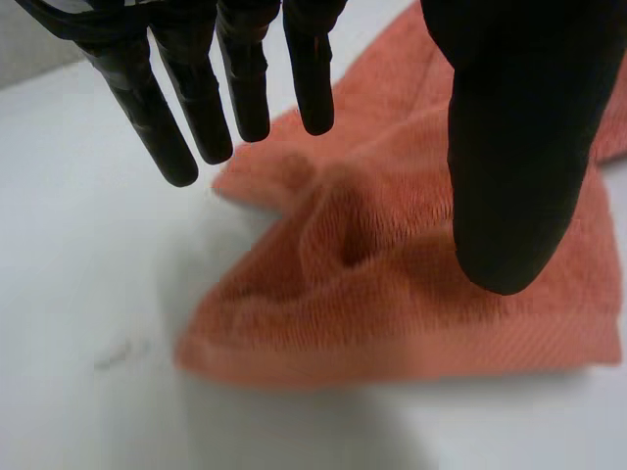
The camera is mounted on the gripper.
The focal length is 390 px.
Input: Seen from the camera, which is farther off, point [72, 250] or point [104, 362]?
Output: Point [72, 250]
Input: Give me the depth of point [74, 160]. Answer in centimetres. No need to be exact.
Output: 32 centimetres
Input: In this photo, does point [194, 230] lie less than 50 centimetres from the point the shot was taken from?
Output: Yes
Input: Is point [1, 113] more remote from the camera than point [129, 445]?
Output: Yes
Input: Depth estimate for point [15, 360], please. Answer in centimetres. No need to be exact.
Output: 18 centimetres
